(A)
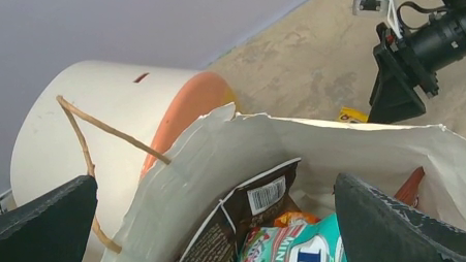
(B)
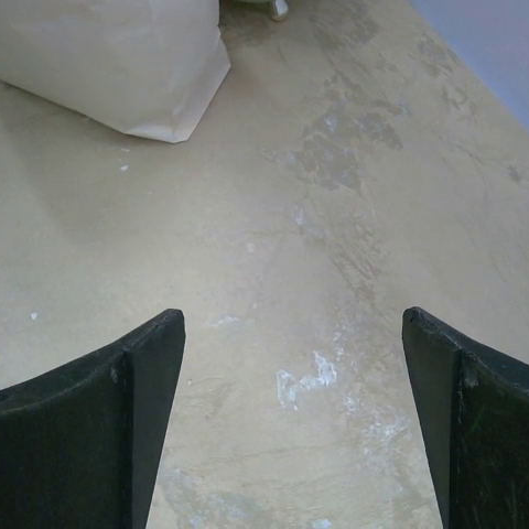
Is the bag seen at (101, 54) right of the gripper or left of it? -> left
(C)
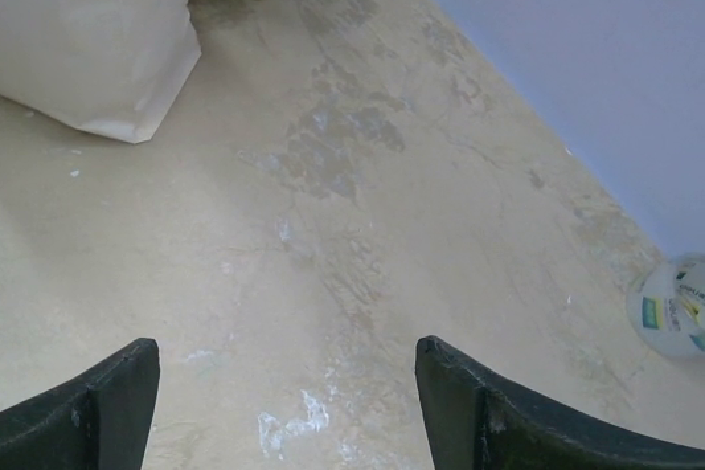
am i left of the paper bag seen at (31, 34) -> no
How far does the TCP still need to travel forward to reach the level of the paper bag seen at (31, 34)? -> roughly 26.3 cm
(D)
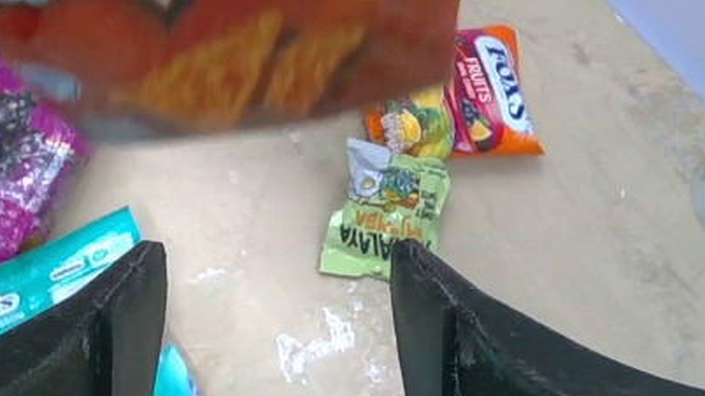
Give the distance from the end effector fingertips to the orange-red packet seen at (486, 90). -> roughly 43.8 cm
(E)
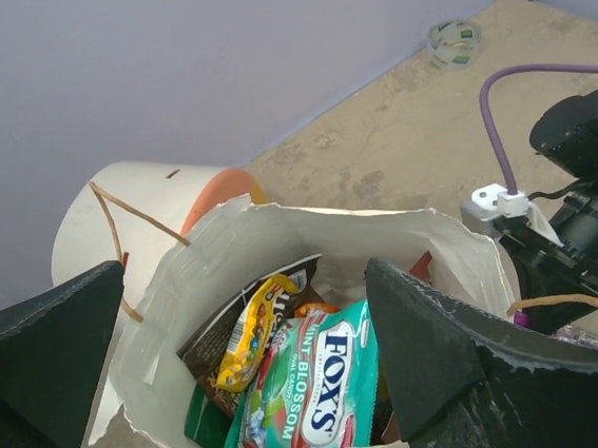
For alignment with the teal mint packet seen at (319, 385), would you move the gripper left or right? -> right
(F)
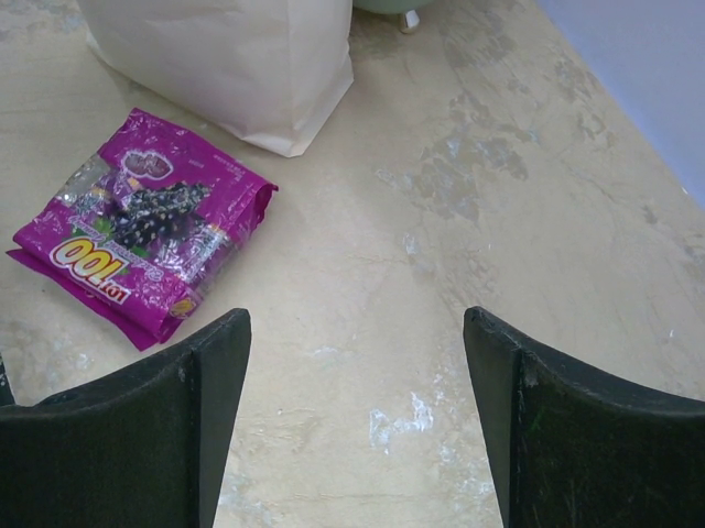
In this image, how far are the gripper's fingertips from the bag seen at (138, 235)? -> roughly 25.9 cm
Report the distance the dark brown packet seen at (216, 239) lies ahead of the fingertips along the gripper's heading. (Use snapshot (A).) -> roughly 7.6 cm
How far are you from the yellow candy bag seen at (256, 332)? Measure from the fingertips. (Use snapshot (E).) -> roughly 25.3 cm
